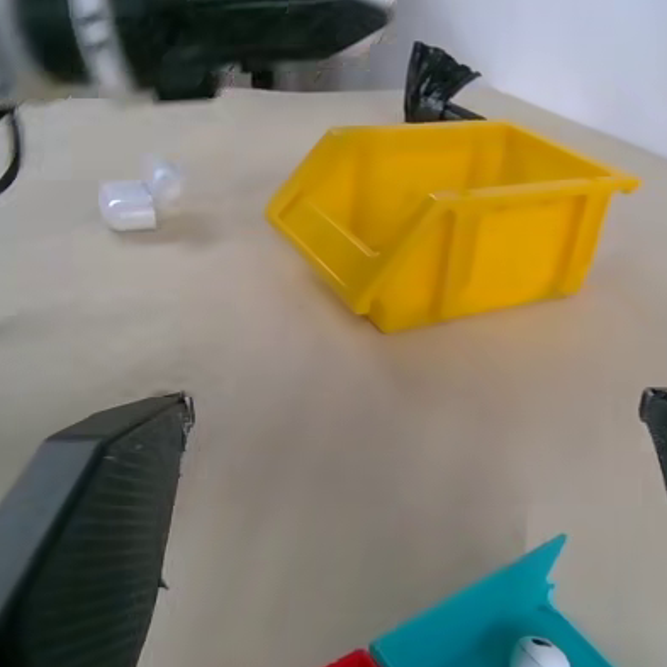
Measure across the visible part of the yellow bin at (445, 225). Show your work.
Real span ≈ 19.2 cm
Endpoints: (285, 234), (603, 217)
Span in pixels = √((603 − 285)² + (234 − 217)²) = 318 px
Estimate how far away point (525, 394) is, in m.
0.334
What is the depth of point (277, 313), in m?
0.380
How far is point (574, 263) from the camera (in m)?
0.410
